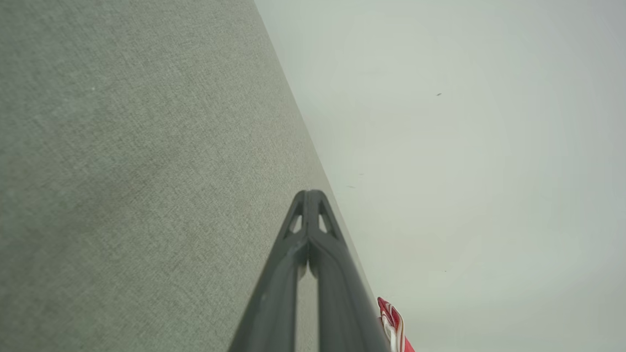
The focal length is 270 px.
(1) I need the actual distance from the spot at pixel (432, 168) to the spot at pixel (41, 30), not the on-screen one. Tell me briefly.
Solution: ~66.4 cm
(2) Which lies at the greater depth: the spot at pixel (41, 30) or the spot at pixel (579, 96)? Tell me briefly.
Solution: It would be the spot at pixel (579, 96).
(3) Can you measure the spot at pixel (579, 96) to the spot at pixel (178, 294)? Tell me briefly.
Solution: Close to 68.7 cm.
